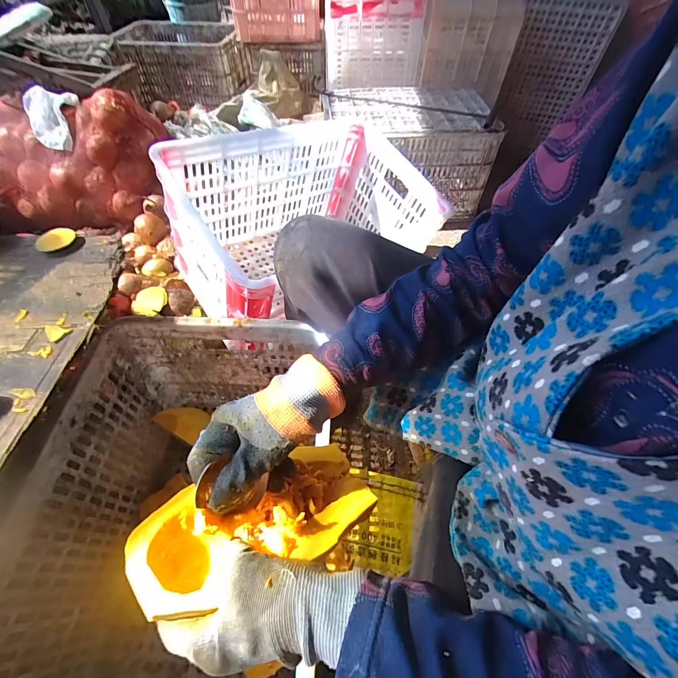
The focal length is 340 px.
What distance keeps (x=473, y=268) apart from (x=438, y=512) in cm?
21.2

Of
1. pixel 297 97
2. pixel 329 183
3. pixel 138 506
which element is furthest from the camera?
pixel 297 97

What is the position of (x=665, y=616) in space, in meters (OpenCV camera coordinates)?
(0.131, 0.112, 0.137)

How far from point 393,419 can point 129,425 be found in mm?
454

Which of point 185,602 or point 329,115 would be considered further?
point 329,115

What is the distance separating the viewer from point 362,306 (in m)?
0.33

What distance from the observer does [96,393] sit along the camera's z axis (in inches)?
19.39

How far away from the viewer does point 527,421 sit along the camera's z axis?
0.17m

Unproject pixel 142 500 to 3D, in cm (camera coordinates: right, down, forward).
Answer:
(-35.1, 28.8, 60.5)

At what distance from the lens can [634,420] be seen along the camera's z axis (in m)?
0.14

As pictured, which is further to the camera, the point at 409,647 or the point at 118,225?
the point at 118,225

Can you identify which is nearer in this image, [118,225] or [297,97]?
[118,225]

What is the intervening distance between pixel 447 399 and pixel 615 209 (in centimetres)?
19.0

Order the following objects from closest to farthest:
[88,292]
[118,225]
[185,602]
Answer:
1. [185,602]
2. [88,292]
3. [118,225]

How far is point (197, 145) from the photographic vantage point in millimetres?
642

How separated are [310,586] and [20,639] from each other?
16.38 inches

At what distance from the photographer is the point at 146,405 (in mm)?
622

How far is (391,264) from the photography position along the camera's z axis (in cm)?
39.6

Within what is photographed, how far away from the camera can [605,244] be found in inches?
6.54

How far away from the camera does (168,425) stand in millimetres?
556

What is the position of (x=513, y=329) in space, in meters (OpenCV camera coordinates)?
(0.117, -0.007, 0.229)

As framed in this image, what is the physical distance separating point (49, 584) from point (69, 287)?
379 millimetres

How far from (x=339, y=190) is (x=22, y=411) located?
0.89m
